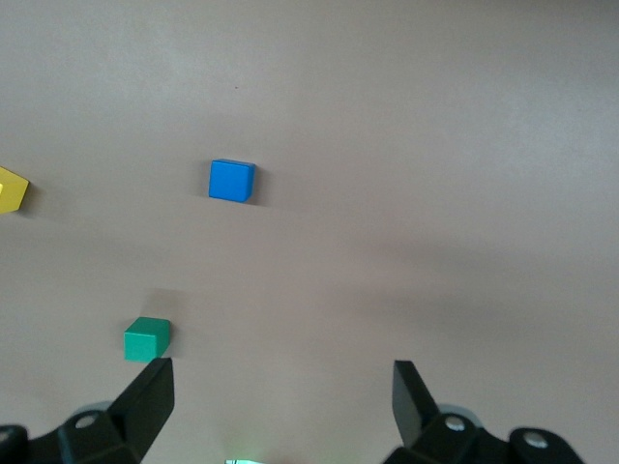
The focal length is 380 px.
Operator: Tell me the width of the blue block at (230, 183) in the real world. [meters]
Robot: About 0.055 m.
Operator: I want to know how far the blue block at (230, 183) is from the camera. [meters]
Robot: Roughly 0.489 m.
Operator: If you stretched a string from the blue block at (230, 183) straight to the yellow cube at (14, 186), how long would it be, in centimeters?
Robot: The distance is about 31.3 cm.
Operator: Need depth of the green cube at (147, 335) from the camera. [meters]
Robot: I'd say 0.554 m.
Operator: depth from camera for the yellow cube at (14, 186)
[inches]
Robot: The yellow cube at (14, 186) sits about 20.4 in away.
